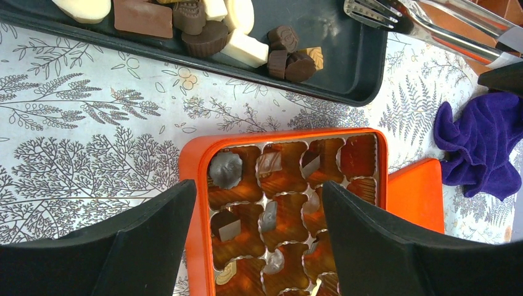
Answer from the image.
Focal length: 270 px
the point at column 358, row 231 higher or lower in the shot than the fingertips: lower
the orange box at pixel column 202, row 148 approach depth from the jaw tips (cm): 3.3
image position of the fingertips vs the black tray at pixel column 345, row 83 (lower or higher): lower
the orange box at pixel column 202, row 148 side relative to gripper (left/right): left
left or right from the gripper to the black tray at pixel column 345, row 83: right
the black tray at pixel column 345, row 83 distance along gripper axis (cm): 16.6
